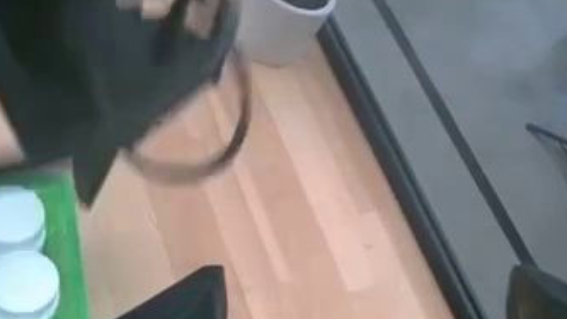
the point at x=184, y=256 observed depth: 42.6 cm
the point at x=414, y=28 camera distance: 244.6 cm
distance between the point at x=467, y=48 and the point at x=79, y=313: 250.2 cm
the point at x=79, y=313 depth from viewpoint: 31.9 cm
the point at x=166, y=81 distance from viewpoint: 20.2 cm
